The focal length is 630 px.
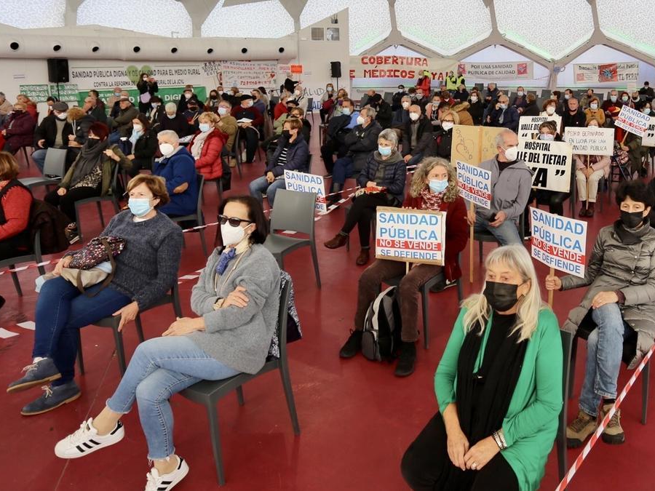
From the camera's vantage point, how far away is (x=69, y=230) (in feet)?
23.6

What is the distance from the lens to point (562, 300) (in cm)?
513

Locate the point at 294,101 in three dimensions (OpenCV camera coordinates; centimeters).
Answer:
(-73, -321, 1405)

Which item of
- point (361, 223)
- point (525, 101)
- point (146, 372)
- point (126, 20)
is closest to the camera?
point (146, 372)

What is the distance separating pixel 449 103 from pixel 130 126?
6.01 metres

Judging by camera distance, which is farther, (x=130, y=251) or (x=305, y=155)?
(x=305, y=155)

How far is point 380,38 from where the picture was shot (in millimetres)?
29188

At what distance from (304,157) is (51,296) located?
4.27m

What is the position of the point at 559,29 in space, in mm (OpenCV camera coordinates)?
(9989, -9317, 26554)

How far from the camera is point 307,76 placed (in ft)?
82.3

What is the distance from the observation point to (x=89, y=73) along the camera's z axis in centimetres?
1893

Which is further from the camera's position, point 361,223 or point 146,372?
point 361,223

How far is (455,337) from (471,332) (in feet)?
0.24

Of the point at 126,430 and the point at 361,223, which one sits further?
the point at 361,223

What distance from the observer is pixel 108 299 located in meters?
3.78

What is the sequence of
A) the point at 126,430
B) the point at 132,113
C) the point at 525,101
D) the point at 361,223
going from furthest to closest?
the point at 525,101
the point at 132,113
the point at 361,223
the point at 126,430

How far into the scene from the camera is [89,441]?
3.15m

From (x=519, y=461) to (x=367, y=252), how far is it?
416 cm

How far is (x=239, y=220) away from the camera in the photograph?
3.20 m

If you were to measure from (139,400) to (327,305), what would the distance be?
8.26 ft

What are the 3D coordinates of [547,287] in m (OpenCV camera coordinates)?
(1.25, 0.24, 3.50)

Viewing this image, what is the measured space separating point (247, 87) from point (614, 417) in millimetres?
18865

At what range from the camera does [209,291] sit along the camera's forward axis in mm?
3272
